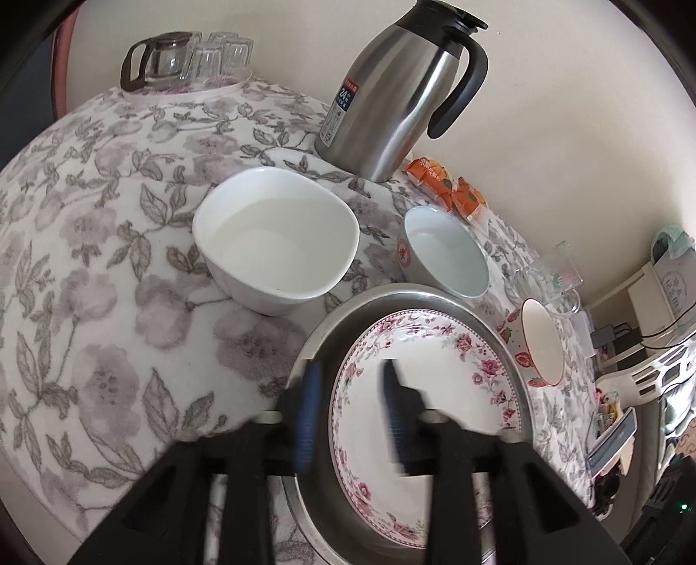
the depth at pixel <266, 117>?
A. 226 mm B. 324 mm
B. 324 mm
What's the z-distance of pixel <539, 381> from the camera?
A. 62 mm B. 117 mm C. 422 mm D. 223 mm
D. 223 mm
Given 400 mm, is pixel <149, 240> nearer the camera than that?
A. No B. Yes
B. Yes
